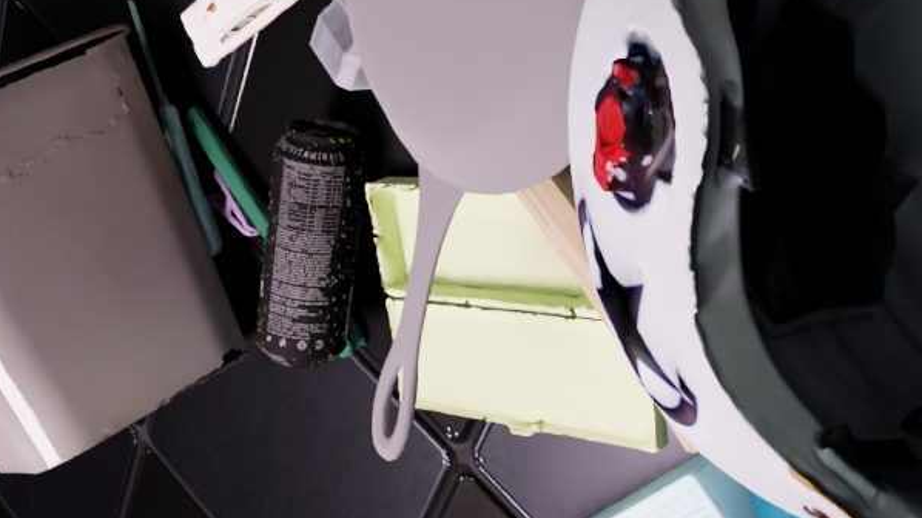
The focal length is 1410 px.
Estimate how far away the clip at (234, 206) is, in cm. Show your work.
Edge pixels: (215, 167), (261, 236)
Real span ≈ 5.3 cm
Span in pixels = √((261 - 215)² + (236 - 167)²) = 83 px
Depth = focal length · real span / span in pixels = 1410 · 5.3 / 83 = 90.0 cm
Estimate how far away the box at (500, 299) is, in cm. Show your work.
Edge pixels: (369, 183), (666, 446)
Real span ≈ 20.7 cm
Span in pixels = √((666 - 369)² + (446 - 183)²) = 397 px
Depth = focal length · real span / span in pixels = 1410 · 20.7 / 397 = 73.5 cm
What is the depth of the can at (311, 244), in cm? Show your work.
Edge pixels: (326, 121), (300, 368)
Real span ≈ 14.1 cm
Span in pixels = √((326 - 300)² + (368 - 121)²) = 248 px
Depth = focal length · real span / span in pixels = 1410 · 14.1 / 248 = 80.2 cm
